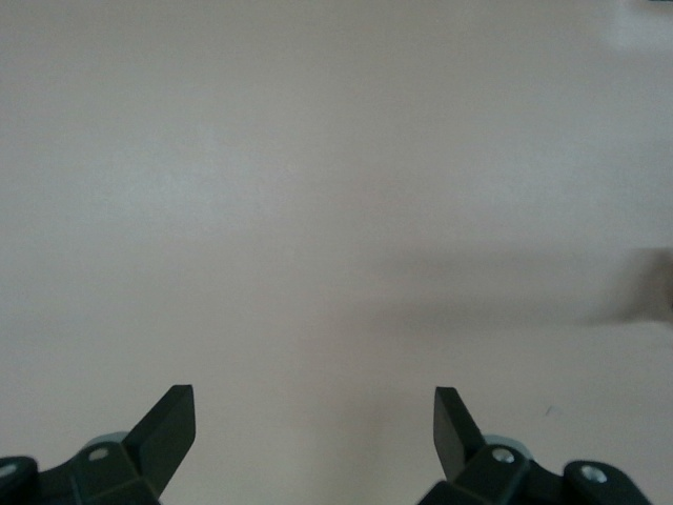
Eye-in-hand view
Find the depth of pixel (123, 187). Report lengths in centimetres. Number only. 61
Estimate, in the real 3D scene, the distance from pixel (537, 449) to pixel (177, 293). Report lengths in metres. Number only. 0.64
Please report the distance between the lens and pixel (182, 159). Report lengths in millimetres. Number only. 608
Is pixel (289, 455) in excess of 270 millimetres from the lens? yes
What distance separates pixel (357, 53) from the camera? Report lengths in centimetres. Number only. 60
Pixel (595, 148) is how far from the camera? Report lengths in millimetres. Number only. 631
